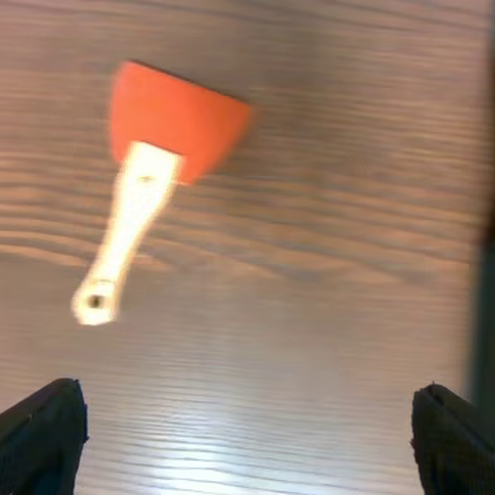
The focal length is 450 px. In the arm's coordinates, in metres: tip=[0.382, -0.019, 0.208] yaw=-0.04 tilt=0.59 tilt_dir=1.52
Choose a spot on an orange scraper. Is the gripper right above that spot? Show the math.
Orange scraper: at (180, 123)
Where the gripper would land: (246, 337)
Offset right in the image ≈ -0.049 m
Offset up in the image ≈ 0.151 m
Image right, in the arm's axes = (cos(yaw), sin(yaw)) = (cos(-0.04), sin(-0.04)) = (0.999, -0.040)
Image up, in the arm's axes = (-sin(yaw), cos(yaw)) = (0.040, 0.999)
Move = offset right · image right + offset up · image up = -0.049 · (0.999, -0.040) + 0.151 · (0.040, 0.999) = (-0.043, 0.153) m
Goal = tip + move = (0.382, -0.019) + (-0.043, 0.153) = (0.339, 0.134) m
Length of the move = √((-0.043)² + 0.153²) = 0.159 m
Lined up (within 0.02 m)? 0.159 ≥ 0.02, so no
